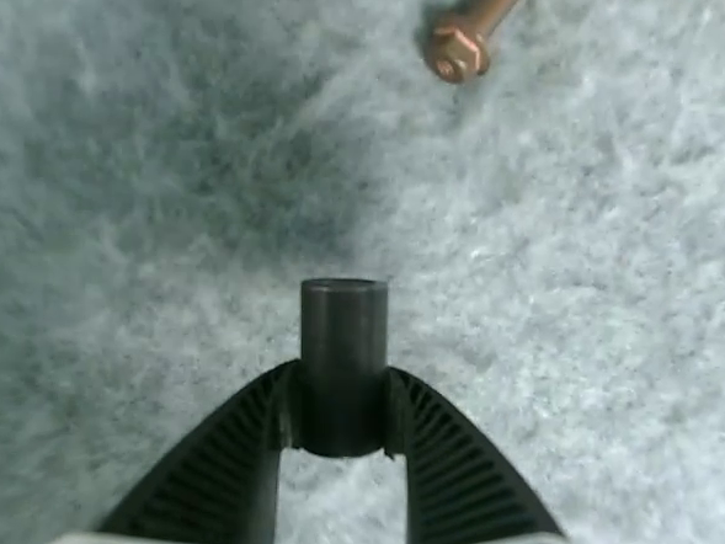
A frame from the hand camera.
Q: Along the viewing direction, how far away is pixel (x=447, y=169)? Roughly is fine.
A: approximately 0.17 m
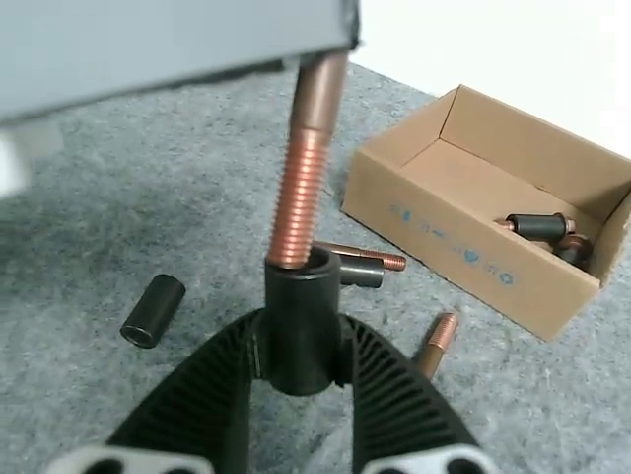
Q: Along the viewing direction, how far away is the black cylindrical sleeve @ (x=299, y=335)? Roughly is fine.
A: approximately 0.11 m
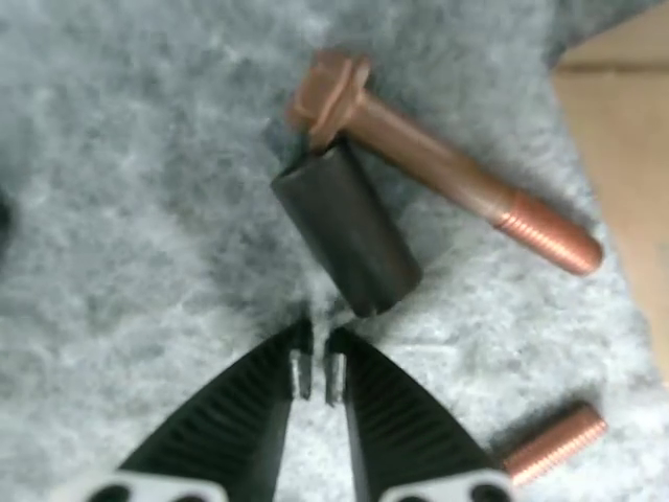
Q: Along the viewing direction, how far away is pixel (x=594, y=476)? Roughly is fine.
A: approximately 0.12 m
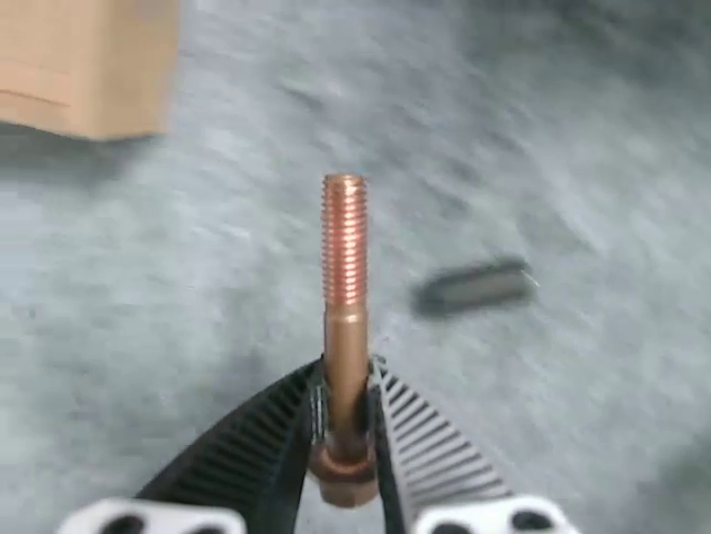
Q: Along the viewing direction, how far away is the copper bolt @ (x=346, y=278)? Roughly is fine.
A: approximately 0.10 m
